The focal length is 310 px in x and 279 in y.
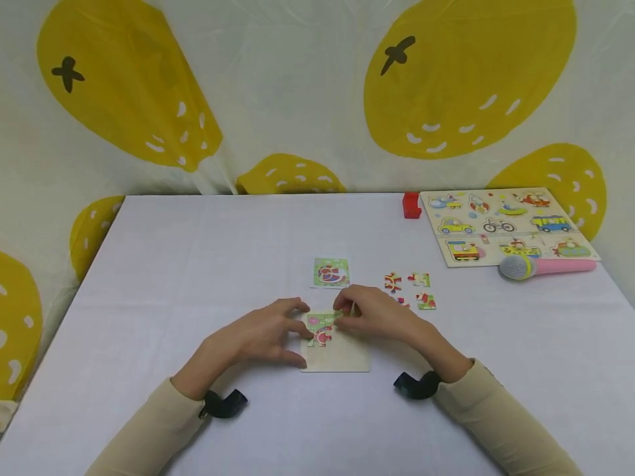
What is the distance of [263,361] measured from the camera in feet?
1.439

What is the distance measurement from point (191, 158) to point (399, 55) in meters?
0.447

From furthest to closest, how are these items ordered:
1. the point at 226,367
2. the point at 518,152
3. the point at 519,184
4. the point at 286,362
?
the point at 519,184 → the point at 518,152 → the point at 286,362 → the point at 226,367

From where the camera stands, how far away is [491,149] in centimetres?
64.7

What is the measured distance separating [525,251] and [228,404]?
0.611 metres

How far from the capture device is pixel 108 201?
2.244 feet

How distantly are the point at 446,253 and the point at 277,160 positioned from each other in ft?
1.342

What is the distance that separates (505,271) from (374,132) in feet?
1.228

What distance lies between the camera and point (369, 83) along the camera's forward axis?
51.0cm

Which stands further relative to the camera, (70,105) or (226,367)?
(70,105)

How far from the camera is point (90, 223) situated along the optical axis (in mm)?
640

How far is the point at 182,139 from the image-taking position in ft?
2.022

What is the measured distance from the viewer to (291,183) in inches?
29.05

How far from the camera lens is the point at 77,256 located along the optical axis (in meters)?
0.601

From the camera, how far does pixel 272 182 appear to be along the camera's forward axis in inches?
28.28

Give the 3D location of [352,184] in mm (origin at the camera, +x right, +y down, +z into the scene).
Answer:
(81, -137, 718)

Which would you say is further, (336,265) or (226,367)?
(336,265)

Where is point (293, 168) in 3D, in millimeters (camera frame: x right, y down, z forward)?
(-55, -173, 689)

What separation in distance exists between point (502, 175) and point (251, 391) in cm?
70.7

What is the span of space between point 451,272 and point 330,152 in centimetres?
35.4

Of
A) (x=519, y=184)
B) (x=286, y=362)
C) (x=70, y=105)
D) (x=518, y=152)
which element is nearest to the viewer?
(x=286, y=362)

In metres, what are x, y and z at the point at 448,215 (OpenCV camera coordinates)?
(0.283, -0.054, 0.681)
